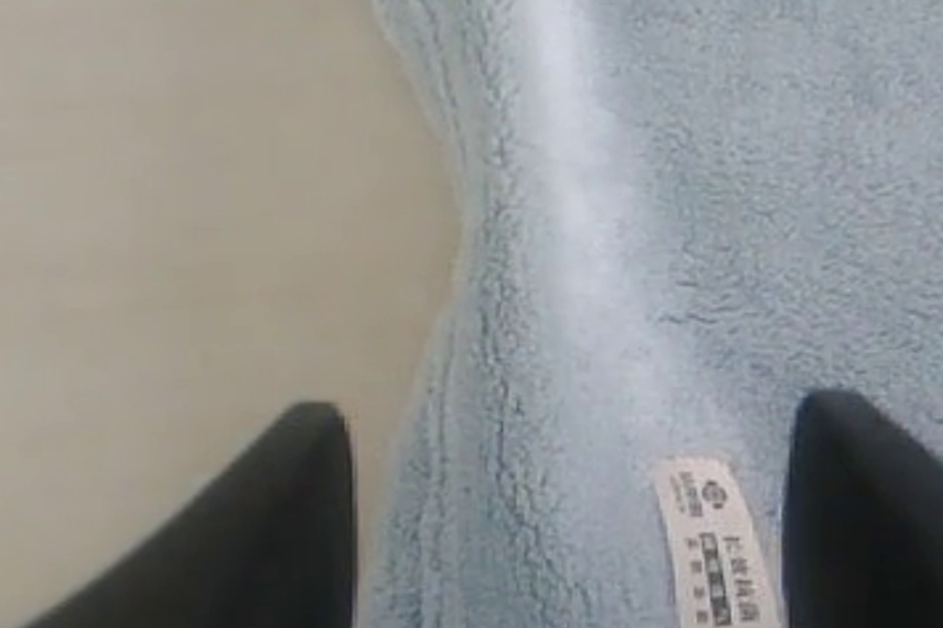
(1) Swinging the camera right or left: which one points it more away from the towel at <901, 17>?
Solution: left
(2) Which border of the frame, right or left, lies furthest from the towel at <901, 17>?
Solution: left
